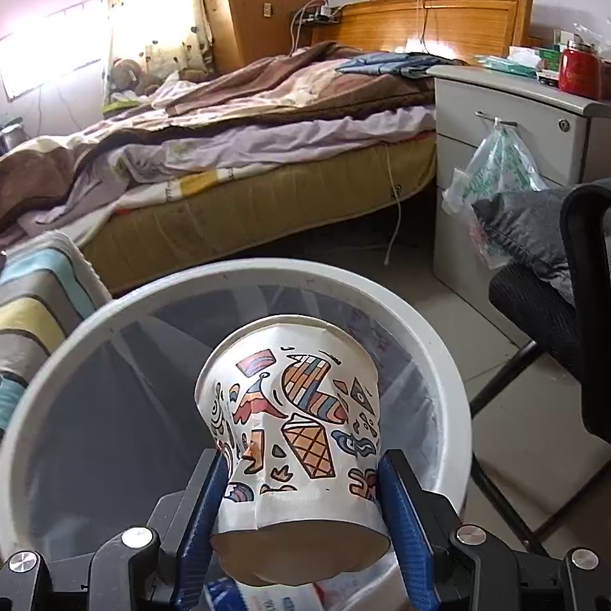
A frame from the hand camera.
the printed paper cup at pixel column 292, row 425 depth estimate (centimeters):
10
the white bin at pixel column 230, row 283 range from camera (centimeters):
26
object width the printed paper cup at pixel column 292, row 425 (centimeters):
4
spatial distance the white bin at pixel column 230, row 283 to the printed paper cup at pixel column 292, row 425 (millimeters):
173
